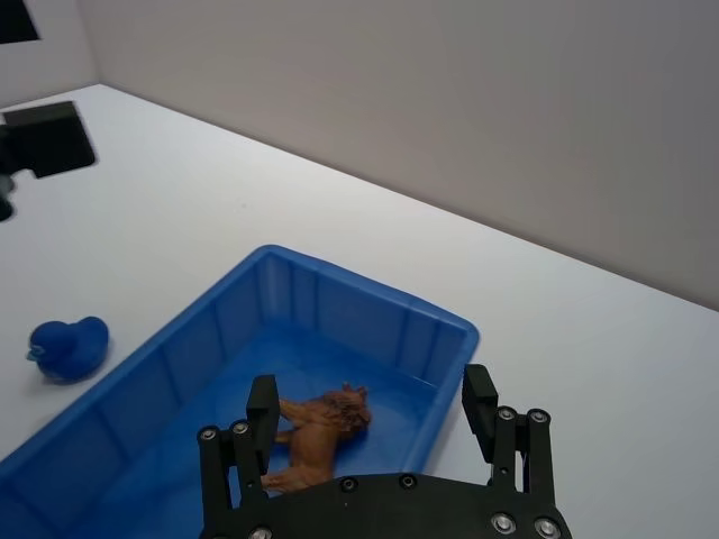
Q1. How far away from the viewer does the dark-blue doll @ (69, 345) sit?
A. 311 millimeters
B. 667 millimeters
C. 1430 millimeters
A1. A.

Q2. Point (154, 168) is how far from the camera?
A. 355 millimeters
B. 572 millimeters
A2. B.

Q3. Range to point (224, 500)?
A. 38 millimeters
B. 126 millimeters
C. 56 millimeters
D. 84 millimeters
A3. B.

